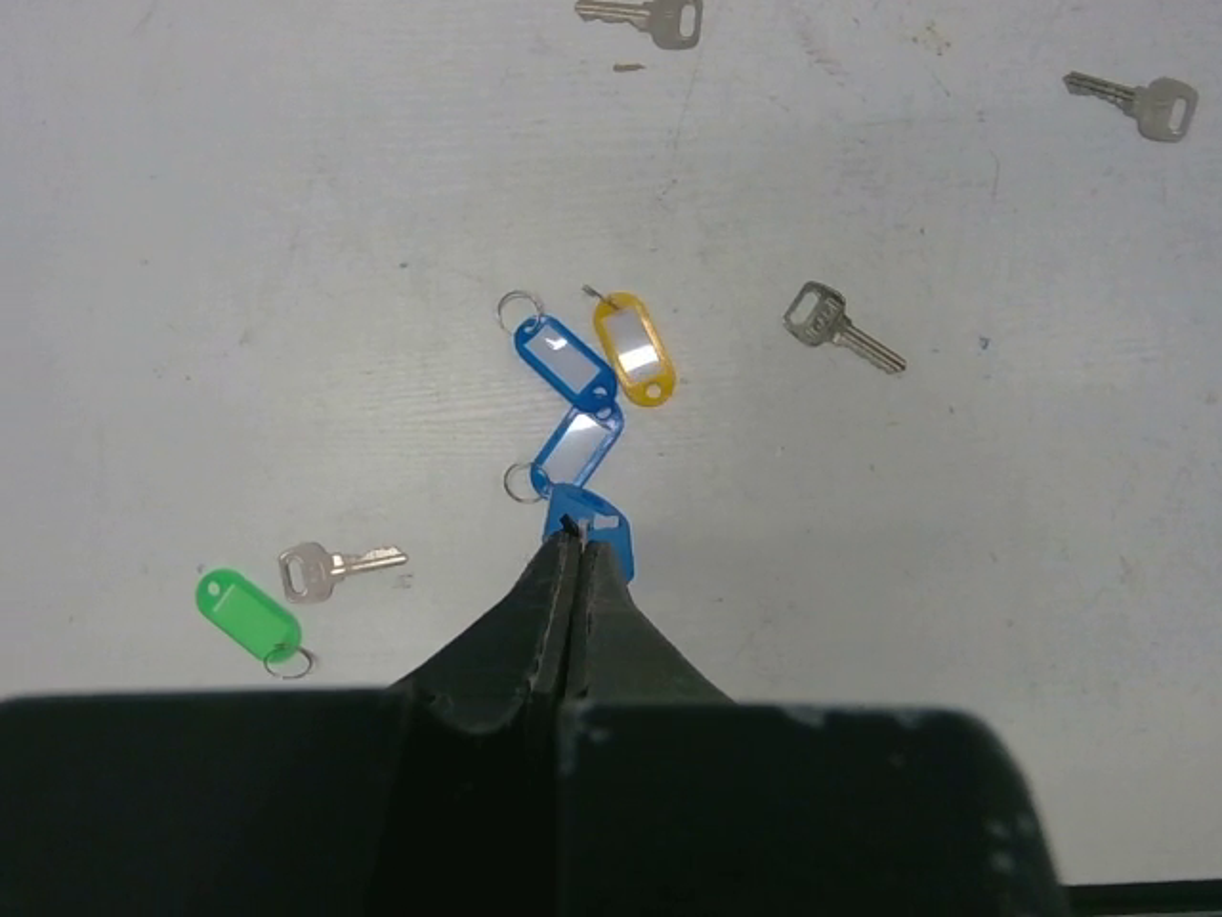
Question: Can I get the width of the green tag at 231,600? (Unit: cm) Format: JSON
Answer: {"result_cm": 2.2}

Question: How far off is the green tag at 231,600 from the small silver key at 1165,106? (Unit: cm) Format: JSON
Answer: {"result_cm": 43.3}

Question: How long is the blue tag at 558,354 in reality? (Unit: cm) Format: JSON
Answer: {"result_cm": 4.8}

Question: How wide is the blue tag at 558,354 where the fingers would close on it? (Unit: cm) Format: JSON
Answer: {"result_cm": 2.1}

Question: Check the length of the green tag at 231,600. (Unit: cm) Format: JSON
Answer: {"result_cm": 5.0}

